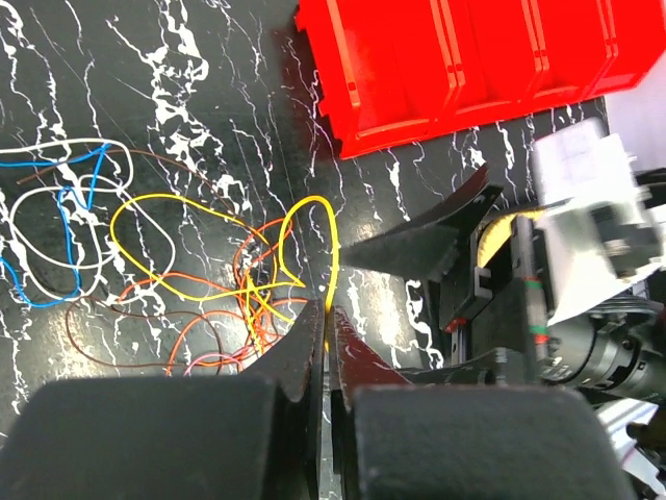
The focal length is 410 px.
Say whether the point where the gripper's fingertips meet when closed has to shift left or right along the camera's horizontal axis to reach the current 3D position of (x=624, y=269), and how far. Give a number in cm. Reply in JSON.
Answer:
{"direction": "right", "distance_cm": 10.8}

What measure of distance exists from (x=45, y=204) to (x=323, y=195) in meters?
0.253

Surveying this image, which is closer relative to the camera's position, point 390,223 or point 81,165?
point 81,165

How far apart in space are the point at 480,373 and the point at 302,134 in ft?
1.060

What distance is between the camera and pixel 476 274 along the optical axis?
23.1 centimetres

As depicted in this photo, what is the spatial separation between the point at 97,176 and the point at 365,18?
322 mm

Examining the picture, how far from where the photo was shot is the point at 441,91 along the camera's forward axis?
410mm

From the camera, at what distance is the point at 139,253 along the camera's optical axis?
0.370 metres

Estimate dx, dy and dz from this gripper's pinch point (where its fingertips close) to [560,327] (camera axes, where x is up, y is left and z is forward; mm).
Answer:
(-16, -111, 45)

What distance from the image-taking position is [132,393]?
0.112 ft

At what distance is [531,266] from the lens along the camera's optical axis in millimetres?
189

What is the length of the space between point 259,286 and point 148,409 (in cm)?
38.6

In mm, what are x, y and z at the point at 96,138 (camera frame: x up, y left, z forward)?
(102, 210, 353)

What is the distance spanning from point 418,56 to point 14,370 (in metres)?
0.478

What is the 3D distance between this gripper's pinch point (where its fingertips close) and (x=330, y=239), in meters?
0.294

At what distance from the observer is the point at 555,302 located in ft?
0.568

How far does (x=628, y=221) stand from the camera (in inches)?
5.23

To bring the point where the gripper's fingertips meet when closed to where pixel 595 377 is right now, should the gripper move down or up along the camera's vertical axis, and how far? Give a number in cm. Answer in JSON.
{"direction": "down", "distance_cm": 4.4}

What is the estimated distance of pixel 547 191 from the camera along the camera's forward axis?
0.504 feet

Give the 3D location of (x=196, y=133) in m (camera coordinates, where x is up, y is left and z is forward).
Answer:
(0.114, 0.132, 0.385)

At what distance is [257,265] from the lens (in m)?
0.412

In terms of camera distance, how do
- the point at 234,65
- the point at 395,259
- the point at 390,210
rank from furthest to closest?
1. the point at 390,210
2. the point at 234,65
3. the point at 395,259

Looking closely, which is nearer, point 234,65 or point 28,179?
point 28,179

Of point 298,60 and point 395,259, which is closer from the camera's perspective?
point 395,259

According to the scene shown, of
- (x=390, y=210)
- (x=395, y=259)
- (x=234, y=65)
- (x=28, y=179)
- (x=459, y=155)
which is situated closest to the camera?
(x=395, y=259)

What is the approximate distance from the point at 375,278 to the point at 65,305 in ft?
0.995

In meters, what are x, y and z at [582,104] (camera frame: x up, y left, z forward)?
(0.216, -0.360, 0.583)
